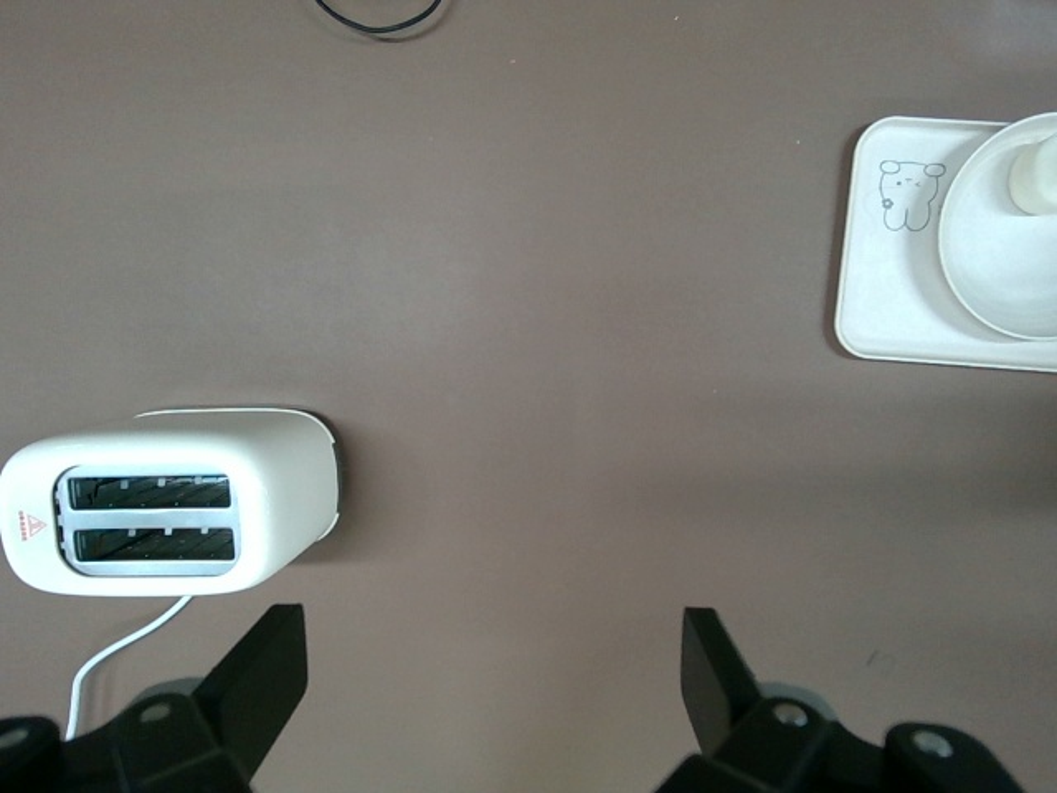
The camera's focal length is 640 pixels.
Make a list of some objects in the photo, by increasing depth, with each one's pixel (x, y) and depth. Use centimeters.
- white toaster: [199, 501]; 50.3 cm
- white plate: [1000, 260]; 59.5 cm
- white tray: [895, 301]; 60.2 cm

